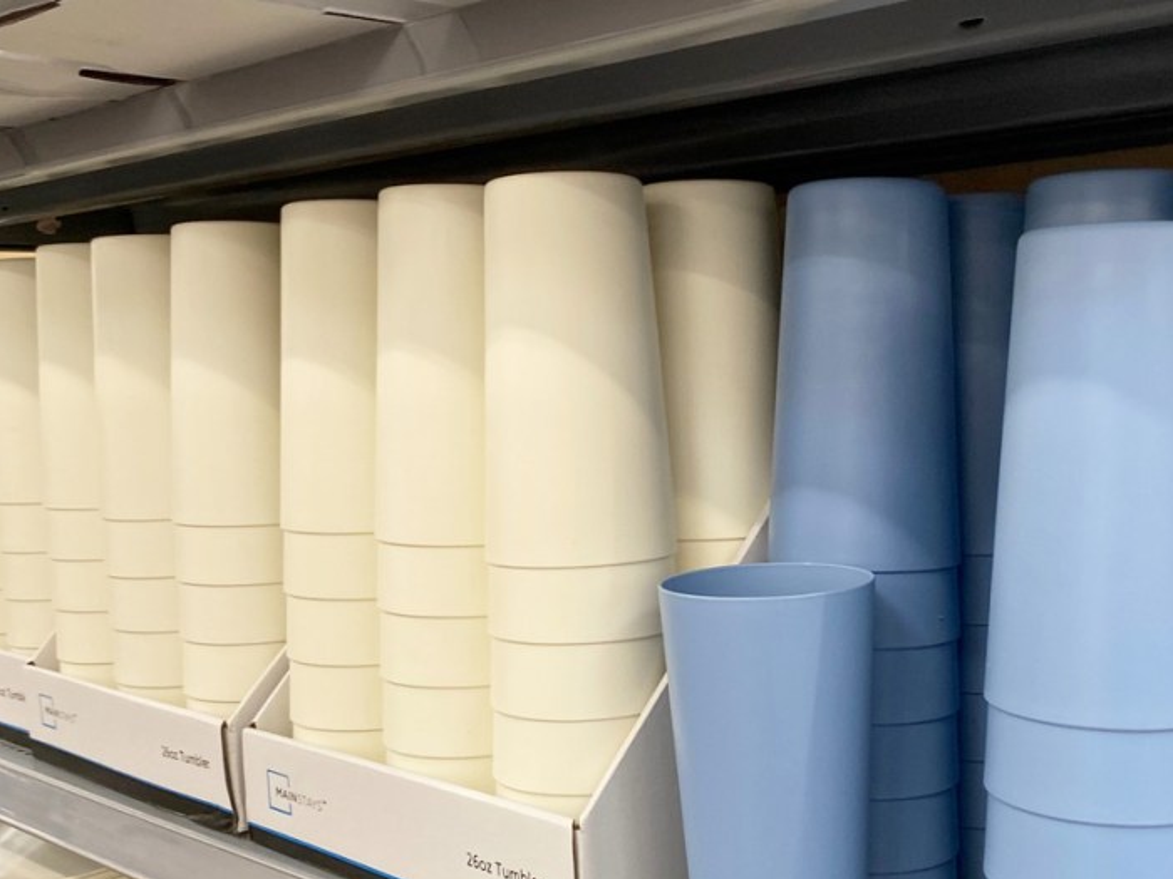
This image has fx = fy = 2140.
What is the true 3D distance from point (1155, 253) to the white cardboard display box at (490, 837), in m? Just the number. 0.382
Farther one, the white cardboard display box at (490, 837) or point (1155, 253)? white cardboard display box at (490, 837)
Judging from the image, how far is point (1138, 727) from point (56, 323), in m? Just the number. 0.735
